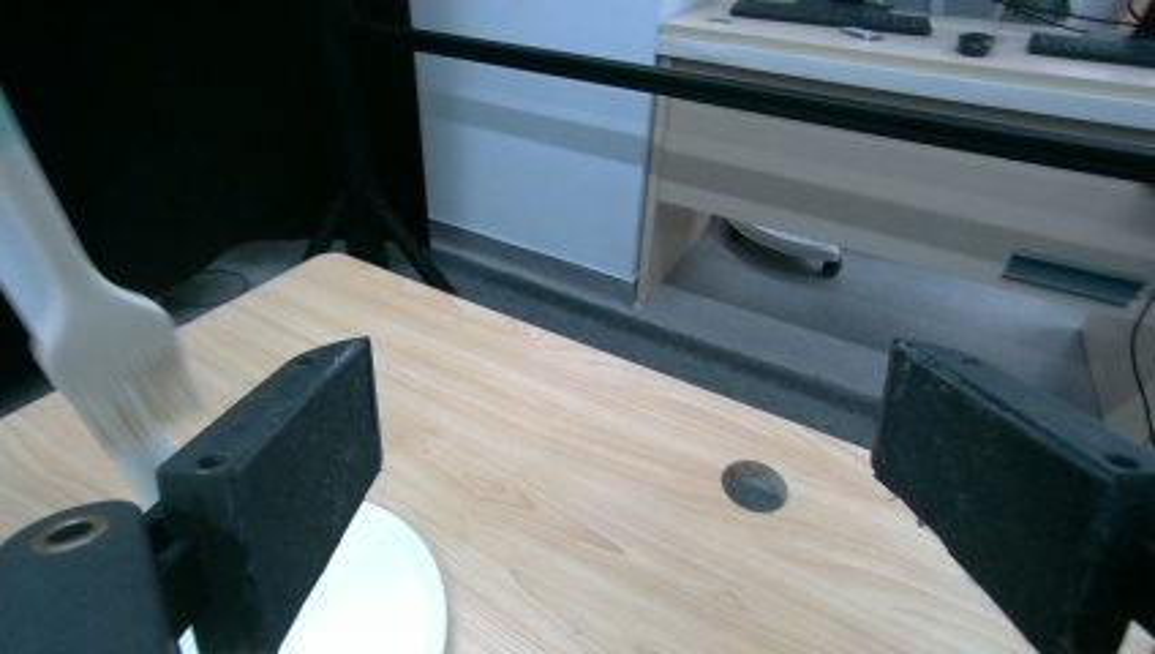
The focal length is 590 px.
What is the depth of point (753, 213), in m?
1.405
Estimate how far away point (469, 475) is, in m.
0.451
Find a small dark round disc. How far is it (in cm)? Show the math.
Location: (755, 489)
Endpoints: (732, 463), (778, 510)
Size in the image = √((778 - 732)² + (510 - 463)²) = 66 px
Physical size ≈ 4.8 cm
Distance from the camera = focal length × physical size / size in the image = 590 × 4.8 / 66 = 42.9 cm
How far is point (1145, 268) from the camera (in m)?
1.096
